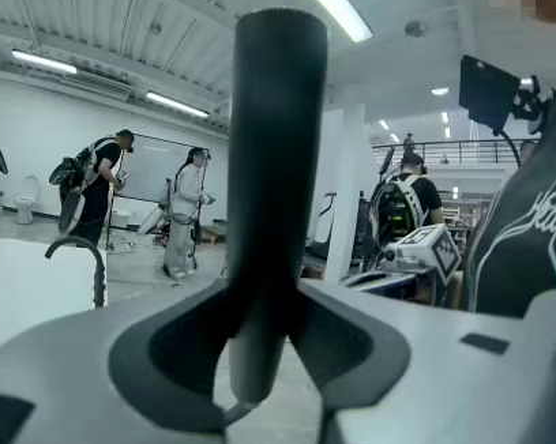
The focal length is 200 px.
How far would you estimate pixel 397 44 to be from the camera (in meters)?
1.426

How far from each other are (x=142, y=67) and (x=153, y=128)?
5.146 ft

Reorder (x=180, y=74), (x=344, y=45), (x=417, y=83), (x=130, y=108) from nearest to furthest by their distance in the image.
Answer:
(x=344, y=45) < (x=417, y=83) < (x=180, y=74) < (x=130, y=108)

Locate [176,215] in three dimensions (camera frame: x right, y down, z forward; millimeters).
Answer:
(-1127, -40, 2141)

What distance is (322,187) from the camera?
3282 millimetres

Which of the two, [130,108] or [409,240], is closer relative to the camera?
[409,240]

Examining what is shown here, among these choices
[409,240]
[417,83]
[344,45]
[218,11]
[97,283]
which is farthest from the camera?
[417,83]

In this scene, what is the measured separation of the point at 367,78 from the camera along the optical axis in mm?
2110

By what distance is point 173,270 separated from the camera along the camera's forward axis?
7.538 ft

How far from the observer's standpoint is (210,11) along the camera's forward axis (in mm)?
1179

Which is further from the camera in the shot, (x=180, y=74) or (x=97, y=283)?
(x=180, y=74)

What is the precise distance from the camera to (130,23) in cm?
127.6

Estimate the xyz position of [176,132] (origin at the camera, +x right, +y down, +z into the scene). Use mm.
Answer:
(-2201, -1879, 3817)

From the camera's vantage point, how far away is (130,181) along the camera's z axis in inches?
88.20

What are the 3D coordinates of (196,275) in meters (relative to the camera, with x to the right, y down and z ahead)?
(-0.986, 0.694, 2.457)

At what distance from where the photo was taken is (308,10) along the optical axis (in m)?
1.222

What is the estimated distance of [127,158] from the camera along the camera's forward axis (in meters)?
2.164

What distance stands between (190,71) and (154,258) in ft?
9.358

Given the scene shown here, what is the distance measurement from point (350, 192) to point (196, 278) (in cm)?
212.5

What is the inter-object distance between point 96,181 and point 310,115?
7.165 ft

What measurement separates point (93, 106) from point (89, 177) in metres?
2.731

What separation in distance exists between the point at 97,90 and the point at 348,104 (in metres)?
4.158

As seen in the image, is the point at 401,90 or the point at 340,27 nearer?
the point at 340,27
